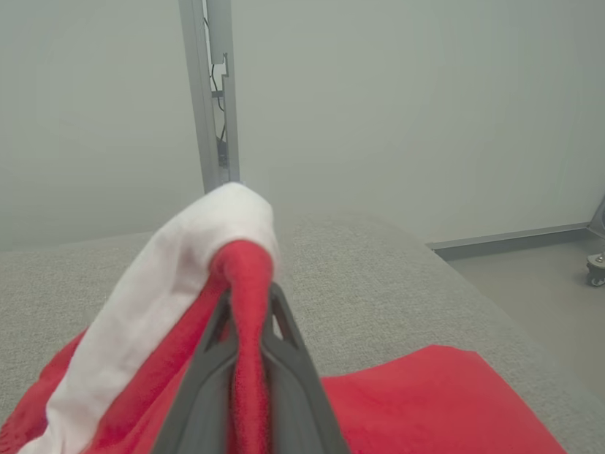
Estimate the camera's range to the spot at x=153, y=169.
Around 59.1 centimetres.
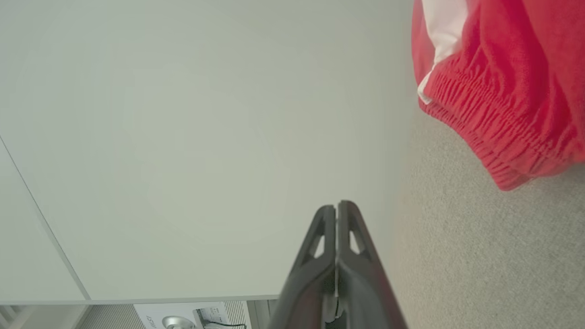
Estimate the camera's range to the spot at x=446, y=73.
Around 15.3 centimetres.
